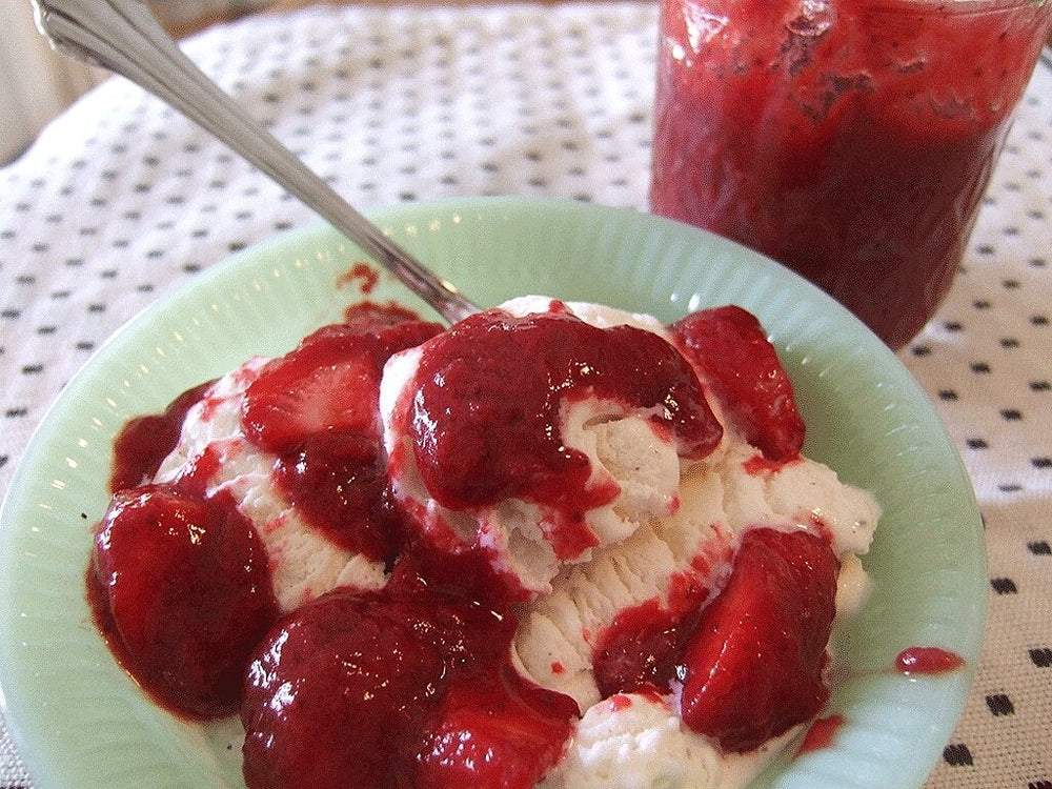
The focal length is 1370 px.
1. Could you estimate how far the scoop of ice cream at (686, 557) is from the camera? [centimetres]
Its depth is about 22.7 cm.
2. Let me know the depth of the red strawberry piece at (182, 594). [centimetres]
Estimated at 21.3 cm.
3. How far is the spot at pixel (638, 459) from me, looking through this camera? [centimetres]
22.2 cm.
